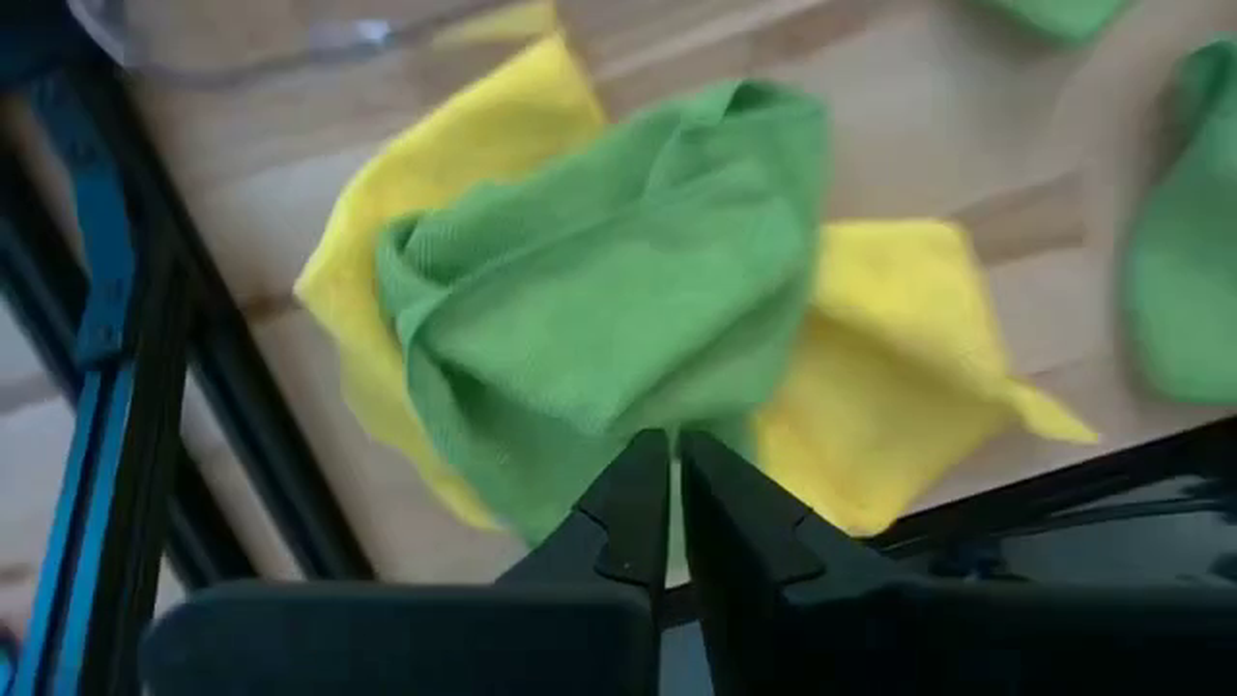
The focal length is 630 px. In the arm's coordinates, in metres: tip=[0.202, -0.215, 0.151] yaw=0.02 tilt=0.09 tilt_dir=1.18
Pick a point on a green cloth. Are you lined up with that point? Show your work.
Green cloth: pixel (594, 292)
Going straight down, the gripper lands at: (644, 334)
Gap right in the picture ≈ -0.016 m
Gap up in the picture ≈ 0.013 m
Picture right, in the arm's axes = (cos(yaw), sin(yaw)) = (cos(0.02), sin(0.02)) = (1.000, 0.020)
Picture up, in the arm's axes = (-sin(yaw), cos(yaw)) = (-0.020, 1.000)
Move = gap right * picture right + gap up * picture up = -0.016 * (1.000, 0.020) + 0.013 * (-0.020, 1.000) = (-0.016, 0.013) m
Goal = tip + move = (0.202, -0.215) + (-0.016, 0.013) = (0.186, -0.202) m
Distance to move = sqrt((-0.016)^2 + 0.013^2) = 0.021 m
Lined up (within 0.02 m)? 0.021 >= 0.02, so no
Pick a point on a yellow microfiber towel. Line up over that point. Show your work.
Yellow microfiber towel: pixel (895, 397)
Going straight down, the gripper lands at: (644, 334)
Gap right in the picture ≈ 0.106 m
Gap up in the picture ≈ -0.037 m
Picture right, in the arm's axes = (cos(yaw), sin(yaw)) = (cos(0.02), sin(0.02)) = (1.000, 0.020)
Picture up, in the arm's axes = (-sin(yaw), cos(yaw)) = (-0.020, 1.000)
Move = gap right * picture right + gap up * picture up = 0.106 * (1.000, 0.020) + (-0.037) * (-0.020, 1.000) = (0.107, -0.035) m
Goal = tip + move = (0.202, -0.215) + (0.107, -0.035) = (0.309, -0.250) m
Distance to move = sqrt(0.107^2 + (-0.035)^2) = 0.113 m
Already lined up (within 0.02 m)? 0.113 >= 0.02, so no
